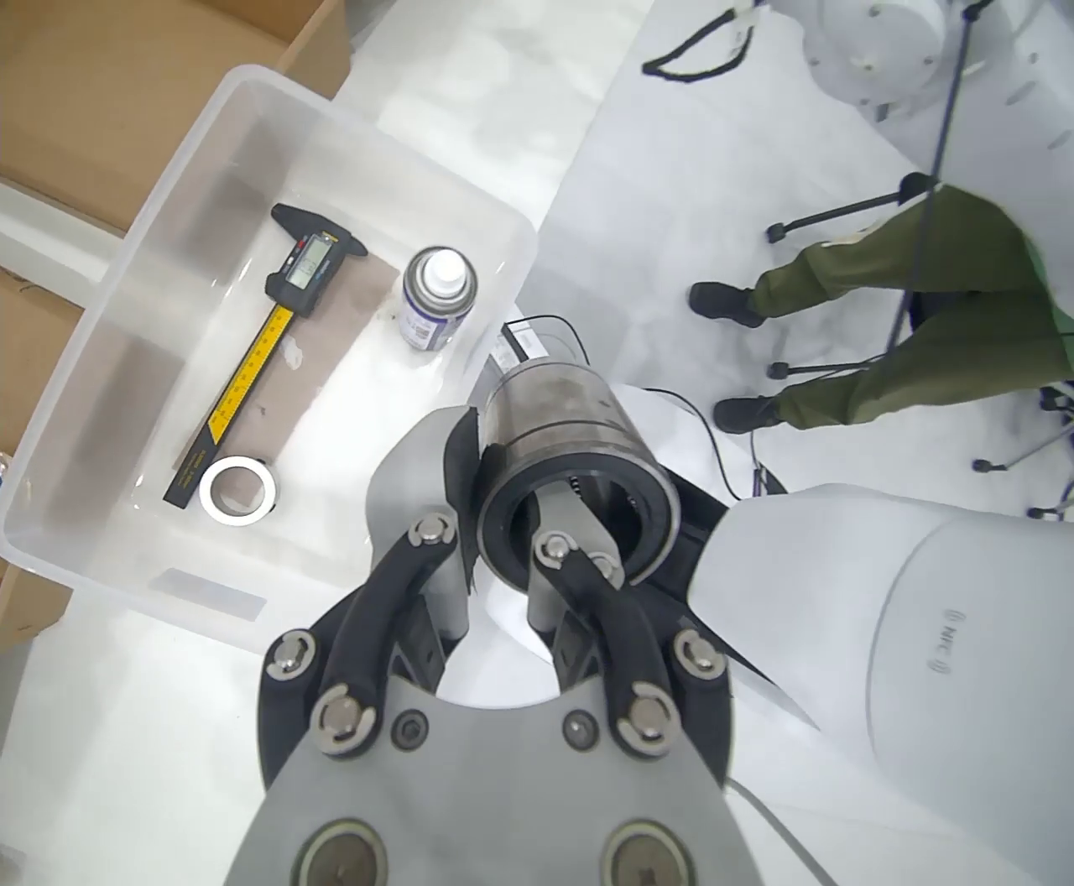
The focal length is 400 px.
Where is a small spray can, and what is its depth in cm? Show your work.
Pixel: (436, 299)
Opposite edges: (401, 295), (473, 303)
Size in the image = √((473 − 401)² + (303 − 295)²) = 72 px
Physical size ≈ 4.3 cm
Depth = focal length × physical size / size in the image = 400 × 4.3 / 72 = 23.9 cm
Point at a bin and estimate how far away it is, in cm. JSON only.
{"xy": [521, 246], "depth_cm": 25.0}
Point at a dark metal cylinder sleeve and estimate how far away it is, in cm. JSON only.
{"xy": [561, 418], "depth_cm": 11.8}
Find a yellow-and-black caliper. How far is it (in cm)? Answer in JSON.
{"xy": [250, 369], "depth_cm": 28.5}
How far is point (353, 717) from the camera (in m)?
0.06
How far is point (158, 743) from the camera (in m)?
0.28
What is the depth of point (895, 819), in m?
1.20
